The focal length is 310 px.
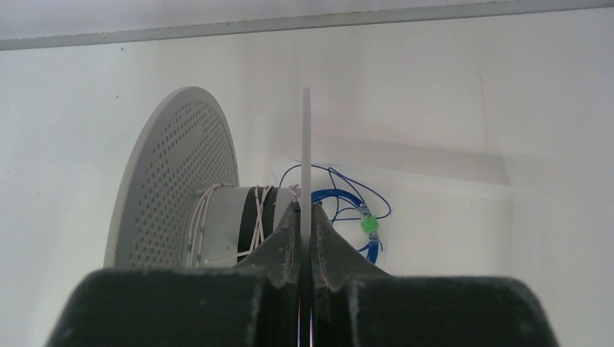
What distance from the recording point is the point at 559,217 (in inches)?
13.96

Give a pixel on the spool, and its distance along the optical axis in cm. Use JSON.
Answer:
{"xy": [174, 173], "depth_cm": 14.2}

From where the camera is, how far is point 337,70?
0.439 meters

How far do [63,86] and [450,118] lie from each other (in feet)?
1.959

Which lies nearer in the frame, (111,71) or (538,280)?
(538,280)

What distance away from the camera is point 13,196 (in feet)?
1.545

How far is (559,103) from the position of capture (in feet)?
1.259

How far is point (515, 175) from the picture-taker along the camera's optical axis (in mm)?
372

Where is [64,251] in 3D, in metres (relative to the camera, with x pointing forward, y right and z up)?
(0.439, -0.349, -0.111)

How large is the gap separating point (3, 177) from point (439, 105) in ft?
2.157

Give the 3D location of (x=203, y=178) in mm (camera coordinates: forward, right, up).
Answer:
(173, -59, -3)

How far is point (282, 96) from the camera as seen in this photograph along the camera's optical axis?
44.2 centimetres

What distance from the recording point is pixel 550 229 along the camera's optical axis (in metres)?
0.353

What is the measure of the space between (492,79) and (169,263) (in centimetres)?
43.2

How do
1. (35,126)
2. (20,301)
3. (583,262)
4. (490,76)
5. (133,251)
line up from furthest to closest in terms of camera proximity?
(35,126) > (20,301) > (490,76) > (583,262) > (133,251)

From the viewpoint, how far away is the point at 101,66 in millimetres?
502

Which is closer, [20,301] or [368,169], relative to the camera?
[368,169]

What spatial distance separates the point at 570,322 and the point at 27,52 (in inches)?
34.43
